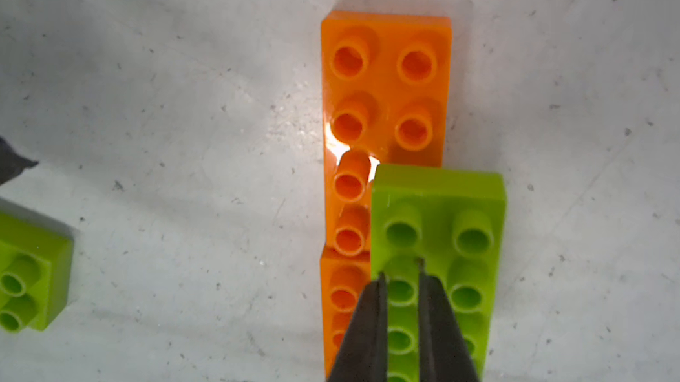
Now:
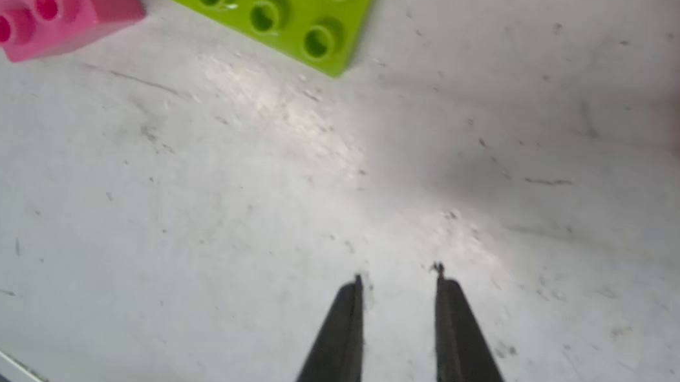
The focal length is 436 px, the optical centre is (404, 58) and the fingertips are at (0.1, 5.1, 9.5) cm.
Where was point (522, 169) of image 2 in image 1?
[216, 373]
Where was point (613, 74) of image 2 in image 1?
[267, 317]
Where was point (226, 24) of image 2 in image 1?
out of view
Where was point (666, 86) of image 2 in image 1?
[307, 326]
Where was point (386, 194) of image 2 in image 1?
out of view
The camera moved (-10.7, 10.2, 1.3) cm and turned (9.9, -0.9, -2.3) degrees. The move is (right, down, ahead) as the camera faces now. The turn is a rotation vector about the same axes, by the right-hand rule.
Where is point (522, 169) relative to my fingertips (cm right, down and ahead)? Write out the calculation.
Match in image 1: (216, 373)
Lens distortion: small
Without the rotation = (216, 373) rotated by (-9.9, 0.9, 2.3) degrees = (179, 493)
Shift in x = 179 - 522 = -343 px
Pixels from centre = 179 - 404 = -225 px
Depth = (focal length * move right - pixels from centre * move ahead) / shift = (436 * (-10.7) - (-225) * 1.3) / (-343) = (-4665.2 - (-292.5)) / (-343) = -4372.7 / (-343) = 12.7 cm
Right of the camera: about 3.5 cm
Down from the camera: about 3.0 cm
From the fingertips = (right, down, depth) - fingertips = (3.5, 3.0, 12.7) - (0.1, 5.1, 9.5) = (3.4, -2.1, 3.2) cm
Between the fingers? no
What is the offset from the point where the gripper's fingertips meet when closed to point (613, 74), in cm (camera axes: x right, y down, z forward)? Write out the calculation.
Match in image 1: (267, 317)
Lens distortion: small
Without the rotation = (267, 317) rotated by (-9.9, 0.9, 2.3) degrees = (244, 423)
Shift in x = 244 - 613 = -369 px
Pixels from centre = 244 - 404 = -160 px
Depth = (focal length * move right - pixels from centre * move ahead) / shift = (436 * (-10.7) - (-160) * 1.3) / (-369) = (-4665.2 - (-208)) / (-369) = -4457.2 / (-369) = 12.1 cm
Right of the camera = (x - centre x) * depth / focal length = (613 - 404) * 12.1 / 436 = 5.8 cm
Down from the camera = (y - centre y) * depth / focal length = (74 - 58) * 12.1 / 436 = 0.4 cm
From the fingertips = (right, down, depth) - fingertips = (5.8, 0.4, 12.1) - (0.1, 5.1, 9.5) = (5.7, -4.7, 2.6) cm
Between the fingers? no
